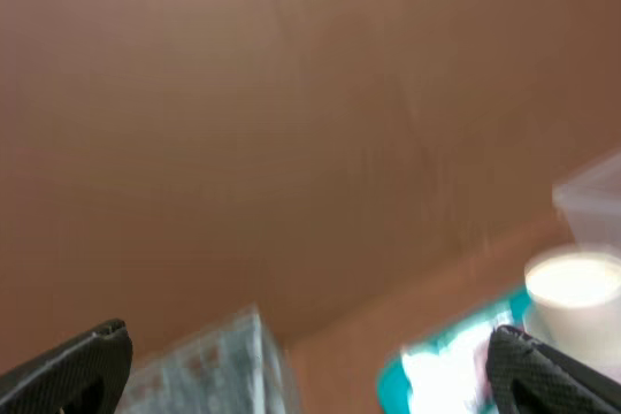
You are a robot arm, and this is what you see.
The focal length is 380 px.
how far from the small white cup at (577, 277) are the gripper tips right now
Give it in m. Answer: 0.335m.
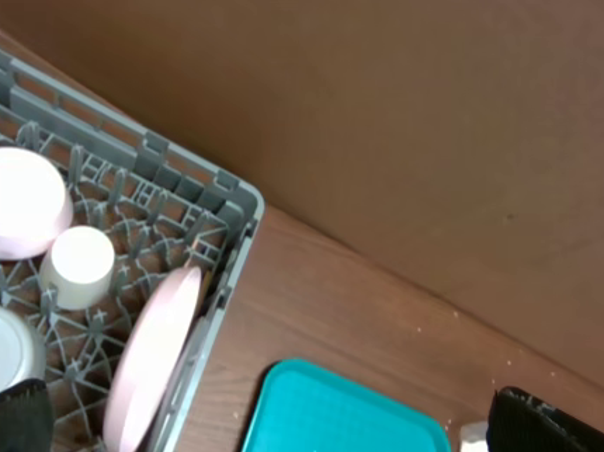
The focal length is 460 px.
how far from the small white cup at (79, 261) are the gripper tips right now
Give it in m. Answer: 0.383m.
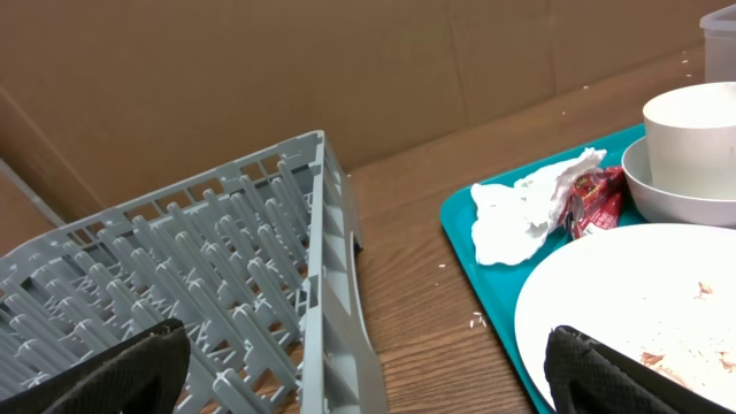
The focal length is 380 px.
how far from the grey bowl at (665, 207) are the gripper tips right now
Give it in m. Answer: 0.289m.
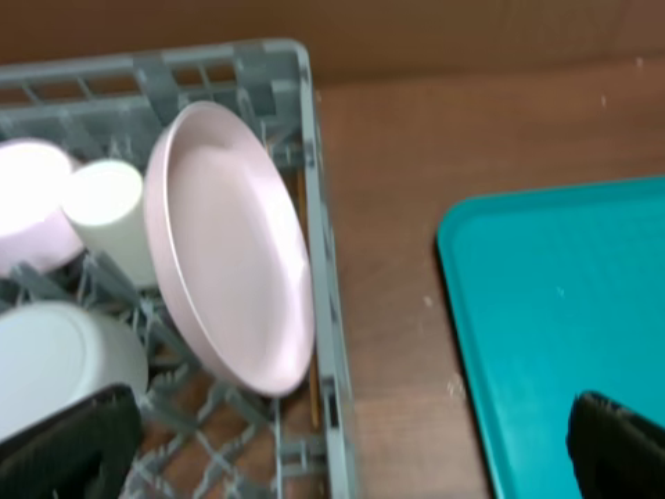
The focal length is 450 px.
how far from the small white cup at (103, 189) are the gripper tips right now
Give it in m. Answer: 0.292m.
